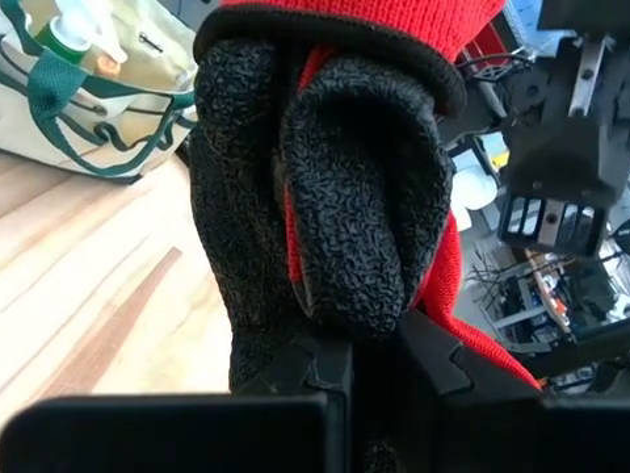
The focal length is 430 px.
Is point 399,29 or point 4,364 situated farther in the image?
point 4,364

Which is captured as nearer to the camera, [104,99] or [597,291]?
[104,99]

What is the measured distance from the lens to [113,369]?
1.174ft

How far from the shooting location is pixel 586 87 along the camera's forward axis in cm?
22.6

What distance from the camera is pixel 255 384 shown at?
0.062 metres

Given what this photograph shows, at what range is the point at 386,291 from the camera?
7.9 centimetres

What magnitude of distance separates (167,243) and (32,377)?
0.193m

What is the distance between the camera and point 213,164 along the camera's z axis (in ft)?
0.312

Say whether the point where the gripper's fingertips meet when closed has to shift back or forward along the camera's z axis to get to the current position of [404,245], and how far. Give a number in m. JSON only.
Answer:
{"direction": "back", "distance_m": 0.024}

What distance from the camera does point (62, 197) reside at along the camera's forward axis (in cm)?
39.4

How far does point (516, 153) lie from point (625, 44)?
7.8cm

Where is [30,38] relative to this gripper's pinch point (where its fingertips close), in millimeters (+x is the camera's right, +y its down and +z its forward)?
(-193, -145, 163)

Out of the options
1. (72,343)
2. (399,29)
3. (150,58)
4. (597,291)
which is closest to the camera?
(399,29)

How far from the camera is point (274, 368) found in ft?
0.220

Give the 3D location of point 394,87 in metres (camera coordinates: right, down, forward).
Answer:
(0.014, -0.027, 0.077)

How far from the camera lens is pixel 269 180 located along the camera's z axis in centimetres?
9.1

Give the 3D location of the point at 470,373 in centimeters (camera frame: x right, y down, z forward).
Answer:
(2.4, 2.1, 6.3)

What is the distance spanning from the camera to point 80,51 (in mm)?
311

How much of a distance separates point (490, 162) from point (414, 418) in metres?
4.141

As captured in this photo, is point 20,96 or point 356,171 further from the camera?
point 20,96

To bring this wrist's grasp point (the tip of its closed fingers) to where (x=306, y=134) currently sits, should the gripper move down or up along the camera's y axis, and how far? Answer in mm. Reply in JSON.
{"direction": "up", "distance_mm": 39}

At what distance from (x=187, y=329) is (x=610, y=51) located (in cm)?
41.2

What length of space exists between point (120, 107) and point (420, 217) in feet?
1.044

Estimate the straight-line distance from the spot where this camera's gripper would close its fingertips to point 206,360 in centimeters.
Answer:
37.1

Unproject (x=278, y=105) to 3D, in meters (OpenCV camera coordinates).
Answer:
(-0.007, -0.027, 0.089)

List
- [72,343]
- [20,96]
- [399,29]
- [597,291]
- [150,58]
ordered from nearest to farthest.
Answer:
[399,29] < [20,96] < [72,343] < [150,58] < [597,291]

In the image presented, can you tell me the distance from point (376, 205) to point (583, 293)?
5350 millimetres
